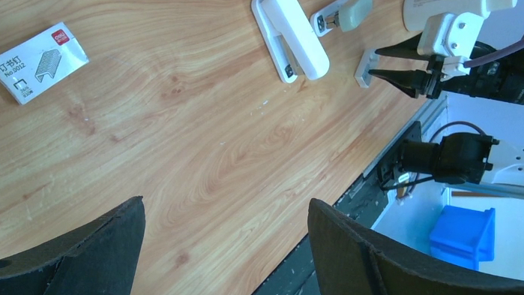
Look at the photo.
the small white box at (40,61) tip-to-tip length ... 5.3 centimetres
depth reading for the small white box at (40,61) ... 20.8 centimetres
